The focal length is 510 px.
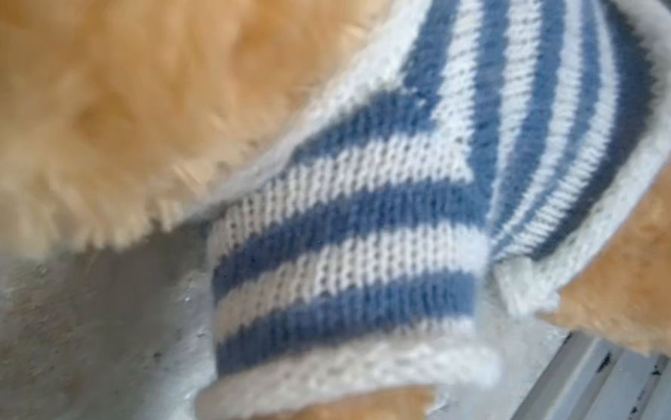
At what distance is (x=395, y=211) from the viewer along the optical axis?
81mm

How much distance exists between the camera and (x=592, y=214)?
0.392 ft

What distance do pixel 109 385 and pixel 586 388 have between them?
21.9cm

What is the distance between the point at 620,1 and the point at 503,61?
58mm

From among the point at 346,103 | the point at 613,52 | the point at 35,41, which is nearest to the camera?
the point at 35,41

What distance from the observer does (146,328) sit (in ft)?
0.449

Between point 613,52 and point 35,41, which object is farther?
point 613,52

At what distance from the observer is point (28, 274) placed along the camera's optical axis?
122 millimetres

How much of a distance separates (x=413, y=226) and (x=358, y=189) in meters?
0.010

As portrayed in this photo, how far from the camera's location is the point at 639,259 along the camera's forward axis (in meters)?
0.143

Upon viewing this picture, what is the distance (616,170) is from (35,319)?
14.3cm

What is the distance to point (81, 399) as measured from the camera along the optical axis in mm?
124

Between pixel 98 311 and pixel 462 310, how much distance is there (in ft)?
0.312

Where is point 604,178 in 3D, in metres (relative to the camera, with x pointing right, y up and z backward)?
(0.060, 0.007, -0.121)

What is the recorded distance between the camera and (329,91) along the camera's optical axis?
0.072 metres

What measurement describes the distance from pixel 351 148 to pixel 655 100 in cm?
9.1

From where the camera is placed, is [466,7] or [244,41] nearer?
[244,41]

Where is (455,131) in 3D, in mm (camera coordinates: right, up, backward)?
(20, 12, -88)

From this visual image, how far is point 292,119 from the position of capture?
0.231ft

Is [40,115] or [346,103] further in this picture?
[346,103]

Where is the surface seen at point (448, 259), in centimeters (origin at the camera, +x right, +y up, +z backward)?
(1.8, -0.7, -8.4)

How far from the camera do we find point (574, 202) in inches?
4.65

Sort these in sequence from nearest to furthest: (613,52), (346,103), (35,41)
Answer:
(35,41)
(346,103)
(613,52)
